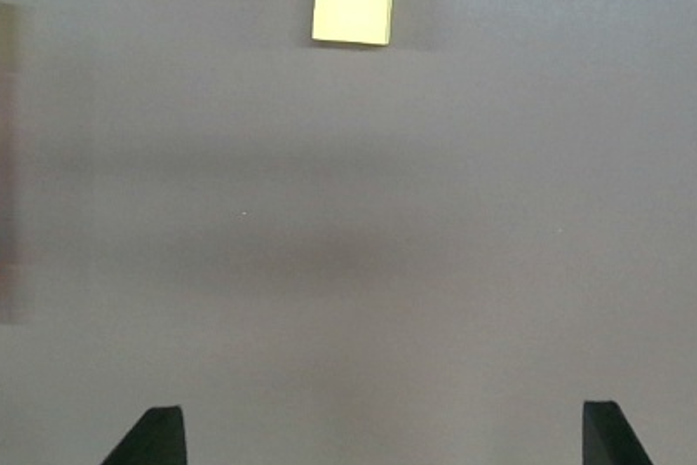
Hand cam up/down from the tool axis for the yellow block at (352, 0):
up
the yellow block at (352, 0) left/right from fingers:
49mm to the left
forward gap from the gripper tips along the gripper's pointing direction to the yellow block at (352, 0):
416mm
